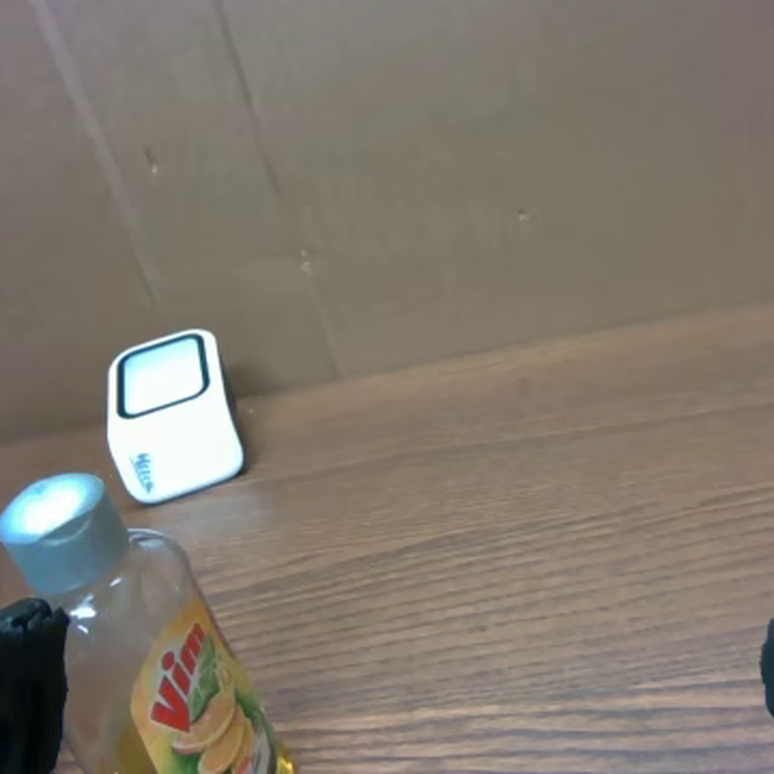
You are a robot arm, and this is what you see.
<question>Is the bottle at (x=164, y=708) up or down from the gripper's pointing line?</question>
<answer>The gripper should go down.</answer>
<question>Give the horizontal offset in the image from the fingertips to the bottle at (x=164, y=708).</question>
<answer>Roughly 0.086 metres left for the bottle at (x=164, y=708).</answer>
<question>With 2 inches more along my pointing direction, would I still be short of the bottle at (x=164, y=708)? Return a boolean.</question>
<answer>True</answer>
